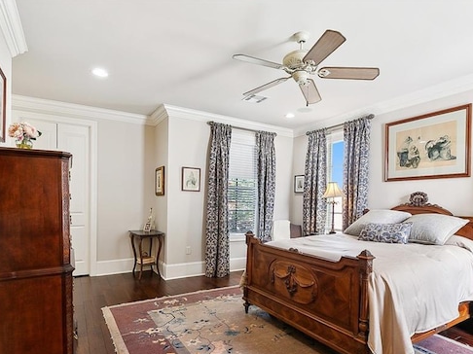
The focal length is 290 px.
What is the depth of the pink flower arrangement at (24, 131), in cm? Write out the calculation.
Edges: (8, 135), (42, 133)
Real span ≈ 24.0 cm
Apparent span = √((42 - 8)² + (135 - 133)²) = 34 px
Depth = focal length · real span / apparent span = 290 · 24.0 / 34 = 204.7 cm
